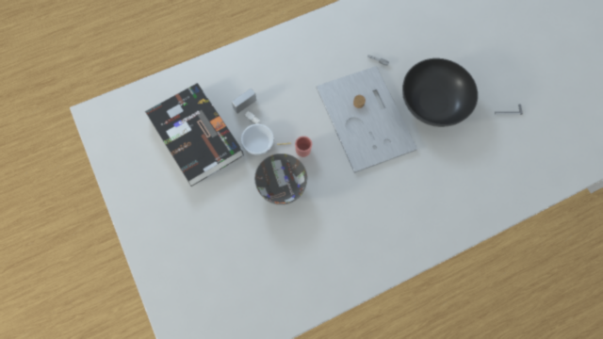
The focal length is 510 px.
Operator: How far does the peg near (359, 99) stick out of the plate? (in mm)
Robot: 15
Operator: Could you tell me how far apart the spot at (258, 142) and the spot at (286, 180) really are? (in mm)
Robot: 104
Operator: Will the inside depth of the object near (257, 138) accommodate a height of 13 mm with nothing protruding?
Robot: Yes
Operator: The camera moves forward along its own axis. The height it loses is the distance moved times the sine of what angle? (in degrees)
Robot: 70
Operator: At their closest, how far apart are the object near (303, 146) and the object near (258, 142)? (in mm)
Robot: 46
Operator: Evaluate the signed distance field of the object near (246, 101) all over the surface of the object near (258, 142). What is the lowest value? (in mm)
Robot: 48
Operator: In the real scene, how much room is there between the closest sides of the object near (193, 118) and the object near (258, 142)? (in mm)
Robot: 7
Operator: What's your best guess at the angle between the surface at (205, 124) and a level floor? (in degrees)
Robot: 0
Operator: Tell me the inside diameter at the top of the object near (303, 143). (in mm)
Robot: 30
